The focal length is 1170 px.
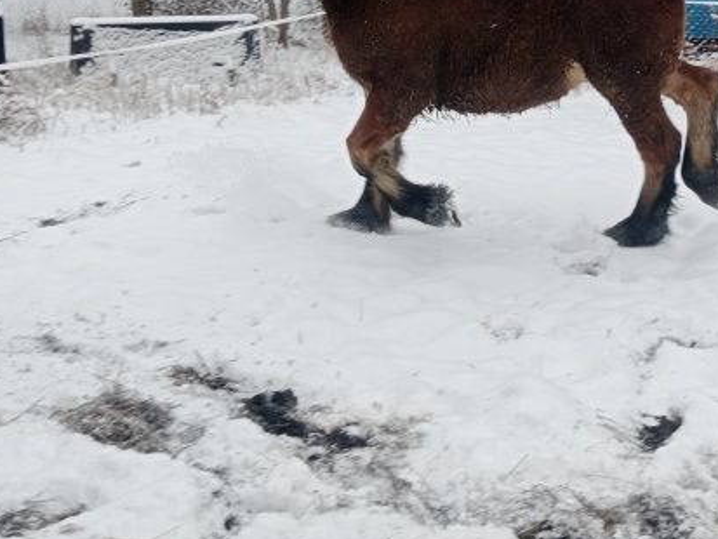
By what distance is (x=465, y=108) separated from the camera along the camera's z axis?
16.2 feet

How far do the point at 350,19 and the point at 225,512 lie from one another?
243cm

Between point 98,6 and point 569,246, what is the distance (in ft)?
50.8

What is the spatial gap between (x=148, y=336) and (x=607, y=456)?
69.2 inches

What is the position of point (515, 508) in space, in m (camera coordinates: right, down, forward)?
(0.40, 0.60, 3.01)

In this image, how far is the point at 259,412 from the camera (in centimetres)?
370

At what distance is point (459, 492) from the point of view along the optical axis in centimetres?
310

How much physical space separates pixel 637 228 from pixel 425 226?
3.27 ft

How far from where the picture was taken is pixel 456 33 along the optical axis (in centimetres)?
482

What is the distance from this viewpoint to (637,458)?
3.19m

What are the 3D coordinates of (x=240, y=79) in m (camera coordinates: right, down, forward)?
(-0.93, -1.53, 9.55)

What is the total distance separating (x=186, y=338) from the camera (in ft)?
13.9

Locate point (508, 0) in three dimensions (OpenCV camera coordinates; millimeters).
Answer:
(615, -1118, 4794)

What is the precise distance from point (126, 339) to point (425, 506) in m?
1.56

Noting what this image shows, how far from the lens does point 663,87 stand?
488cm

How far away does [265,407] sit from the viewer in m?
3.73

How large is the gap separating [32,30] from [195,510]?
44.2 ft

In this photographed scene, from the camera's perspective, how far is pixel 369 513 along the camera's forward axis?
9.96 ft
